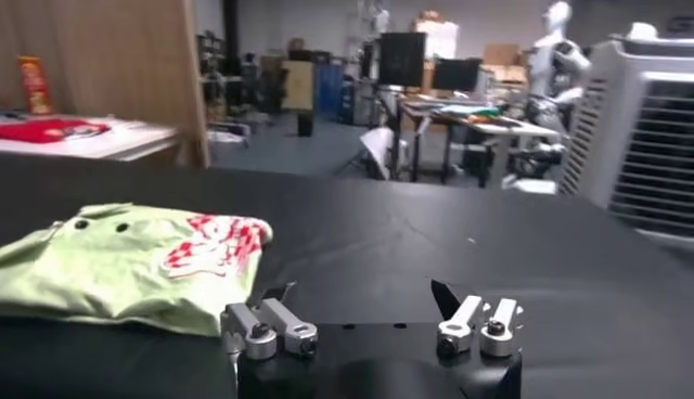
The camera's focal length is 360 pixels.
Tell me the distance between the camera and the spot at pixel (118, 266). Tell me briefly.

Looks like 35.3 cm.

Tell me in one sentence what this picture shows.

The picture shows a gripper over a black surface with a crumpled pale green cloth on it, in a cluttered workshop or lab.

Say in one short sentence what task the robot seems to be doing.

The robot seems to be handling or folding a piece of cloth on a table.

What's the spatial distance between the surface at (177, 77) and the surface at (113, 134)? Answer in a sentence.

The distance is about 57.5 cm.

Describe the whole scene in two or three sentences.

A pale green cloth with a red and white print lies on the left of a black surface, with a two-fingered gripper at the bottom of the view. Behind it is a cluttered workshop or lab with desks, monitors and a white humanoid figure. A pale machine with a slatted front stands on the right, and a white table with a red item on it is on the left.

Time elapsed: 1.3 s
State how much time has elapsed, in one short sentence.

The time elapsed is 1.3 s.

